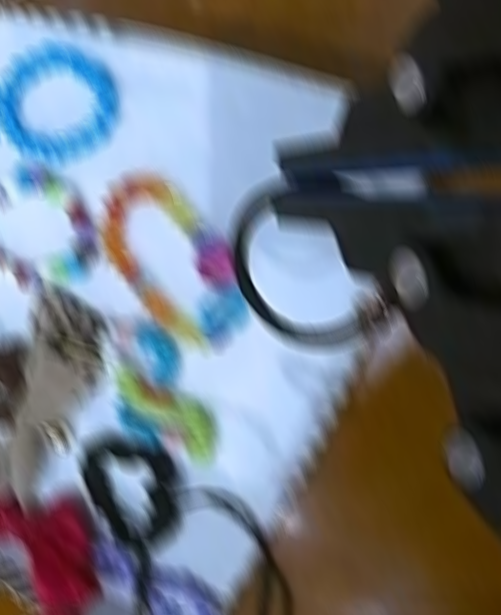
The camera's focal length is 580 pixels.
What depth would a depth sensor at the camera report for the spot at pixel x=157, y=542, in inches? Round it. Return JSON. {"estimate_in": 12}
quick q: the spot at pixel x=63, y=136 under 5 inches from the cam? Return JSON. {"estimate": false}
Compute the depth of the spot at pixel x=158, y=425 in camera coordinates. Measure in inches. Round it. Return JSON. {"estimate_in": 11}
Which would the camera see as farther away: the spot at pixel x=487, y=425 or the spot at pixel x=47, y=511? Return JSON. {"estimate": "spot at pixel x=47, y=511"}
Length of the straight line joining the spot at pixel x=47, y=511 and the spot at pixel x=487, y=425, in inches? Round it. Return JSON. {"estimate_in": 12}
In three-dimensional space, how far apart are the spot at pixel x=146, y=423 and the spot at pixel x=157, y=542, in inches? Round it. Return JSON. {"estimate_in": 3}
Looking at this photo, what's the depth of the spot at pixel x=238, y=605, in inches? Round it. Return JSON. {"estimate_in": 12}
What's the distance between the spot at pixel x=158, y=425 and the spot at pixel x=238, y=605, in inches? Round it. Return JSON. {"estimate_in": 5}
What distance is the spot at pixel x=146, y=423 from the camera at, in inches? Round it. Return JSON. {"estimate_in": 11}
